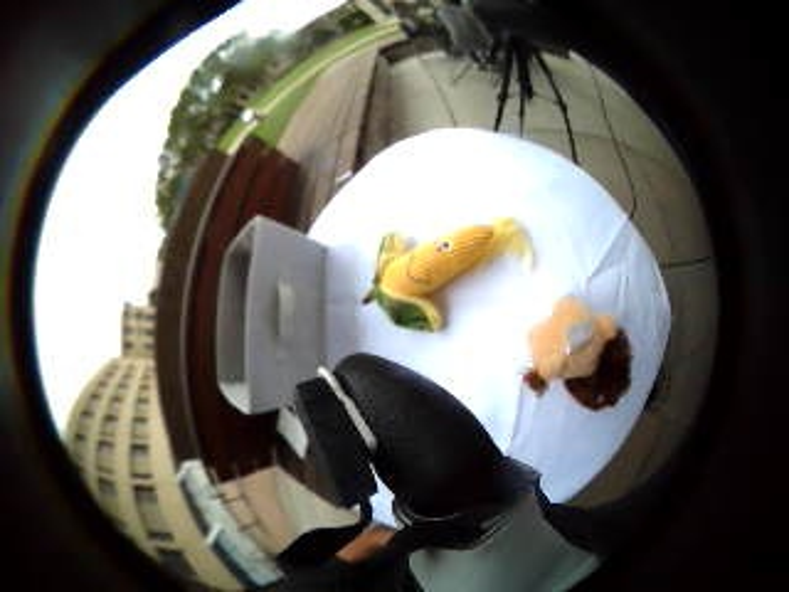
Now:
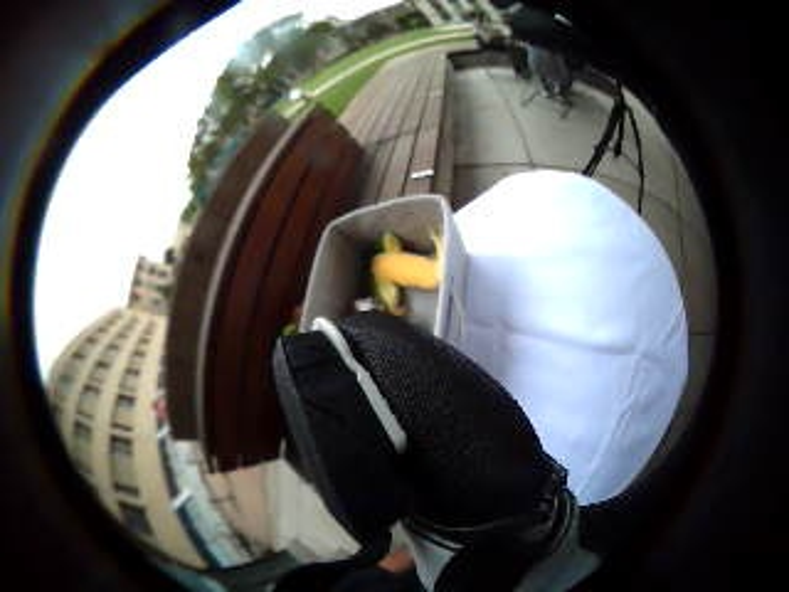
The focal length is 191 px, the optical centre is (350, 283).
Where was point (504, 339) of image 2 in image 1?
[355, 318]
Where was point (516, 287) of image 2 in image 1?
[362, 268]
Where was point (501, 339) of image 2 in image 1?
[354, 318]
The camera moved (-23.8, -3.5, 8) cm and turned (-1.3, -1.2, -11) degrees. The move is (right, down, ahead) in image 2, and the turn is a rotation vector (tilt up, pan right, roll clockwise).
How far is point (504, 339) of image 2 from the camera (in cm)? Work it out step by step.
In image 1: (355, 318)
Lens distortion: too large to triangulate
Depth by eye ≈ 24.3 cm
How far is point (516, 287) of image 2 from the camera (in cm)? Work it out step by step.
In image 1: (362, 268)
Lens distortion: too large to triangulate
Depth by eye ≈ 25.0 cm
